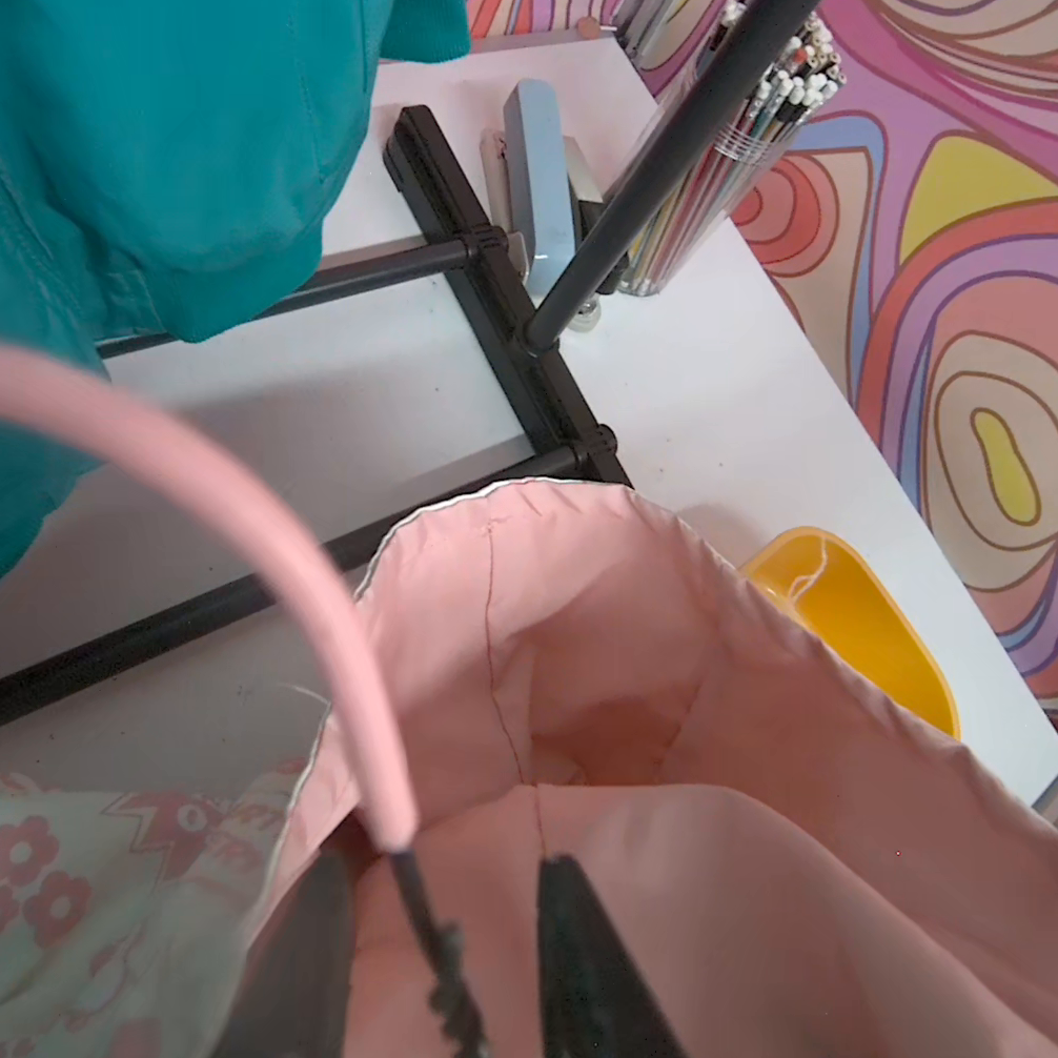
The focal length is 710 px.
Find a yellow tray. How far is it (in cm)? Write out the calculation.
Location: (820, 580)
Edges: (773, 540), (951, 693)
Apparent size = √((951 - 773)² + (693 - 540)²) = 235 px
Real size ≈ 14.2 cm
Distance from the camera = focal length · real size / apparent size = 710 · 14.2 / 235 = 42.9 cm
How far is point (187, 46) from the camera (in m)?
0.20
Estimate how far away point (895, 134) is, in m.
0.57
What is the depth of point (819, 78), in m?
0.42
